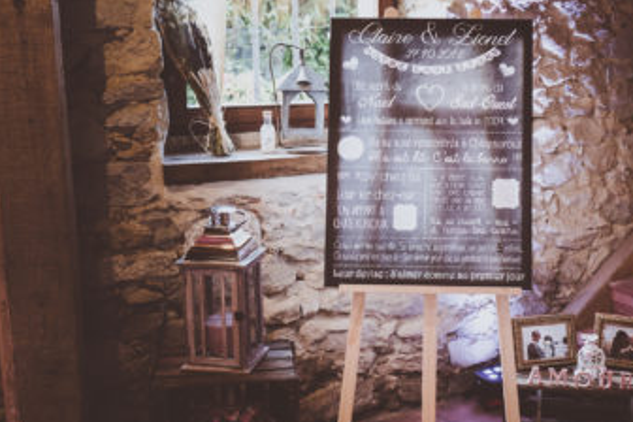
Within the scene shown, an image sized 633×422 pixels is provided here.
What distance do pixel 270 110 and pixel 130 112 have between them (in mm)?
730

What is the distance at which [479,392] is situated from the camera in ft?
11.1

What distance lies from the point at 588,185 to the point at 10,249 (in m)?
2.53

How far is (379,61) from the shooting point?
2.46m

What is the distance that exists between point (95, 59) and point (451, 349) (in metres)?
1.93

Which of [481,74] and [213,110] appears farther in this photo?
[213,110]

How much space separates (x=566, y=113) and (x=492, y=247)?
1292 mm

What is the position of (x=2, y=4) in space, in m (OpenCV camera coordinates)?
(-0.89, -0.59, 2.29)

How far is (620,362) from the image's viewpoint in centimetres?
259

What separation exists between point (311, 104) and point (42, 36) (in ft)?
4.27

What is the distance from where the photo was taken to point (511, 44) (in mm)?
2414

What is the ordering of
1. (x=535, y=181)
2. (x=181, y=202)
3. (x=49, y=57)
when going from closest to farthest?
(x=49, y=57)
(x=181, y=202)
(x=535, y=181)

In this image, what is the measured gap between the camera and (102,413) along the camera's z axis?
113 inches

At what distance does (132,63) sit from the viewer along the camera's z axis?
2.66 metres

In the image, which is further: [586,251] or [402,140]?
[586,251]

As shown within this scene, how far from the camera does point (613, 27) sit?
3415 millimetres

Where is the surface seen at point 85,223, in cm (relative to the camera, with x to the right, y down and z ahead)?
(-79, 4, 272)

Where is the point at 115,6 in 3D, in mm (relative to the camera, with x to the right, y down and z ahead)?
(-661, -683, 2609)

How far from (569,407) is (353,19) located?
1556 mm

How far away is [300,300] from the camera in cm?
314

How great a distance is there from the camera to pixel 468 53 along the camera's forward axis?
243 cm

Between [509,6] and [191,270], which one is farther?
[509,6]

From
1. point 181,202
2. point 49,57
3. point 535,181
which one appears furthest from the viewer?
point 535,181
